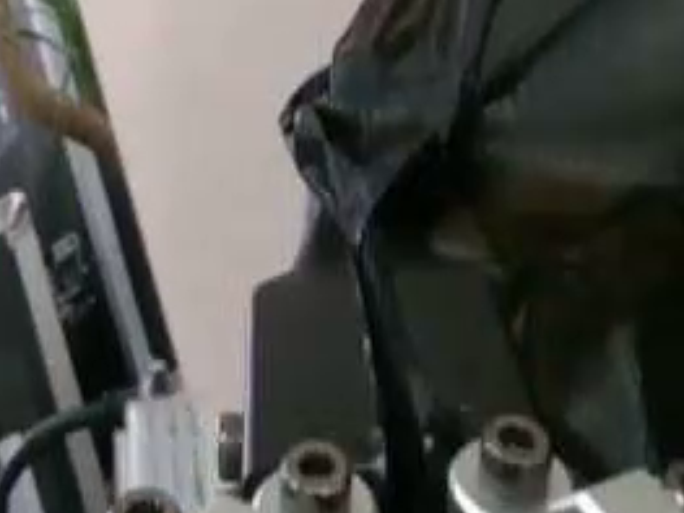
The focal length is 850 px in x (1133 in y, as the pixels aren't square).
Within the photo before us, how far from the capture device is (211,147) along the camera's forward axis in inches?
23.46

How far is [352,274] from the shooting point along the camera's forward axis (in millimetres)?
128

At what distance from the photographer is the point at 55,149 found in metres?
1.43

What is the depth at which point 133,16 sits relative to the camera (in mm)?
630

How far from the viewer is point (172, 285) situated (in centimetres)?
66.7

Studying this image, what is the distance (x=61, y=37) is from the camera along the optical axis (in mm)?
1220

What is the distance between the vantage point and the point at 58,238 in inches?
57.97

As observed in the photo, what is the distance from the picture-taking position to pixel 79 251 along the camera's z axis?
1422 mm
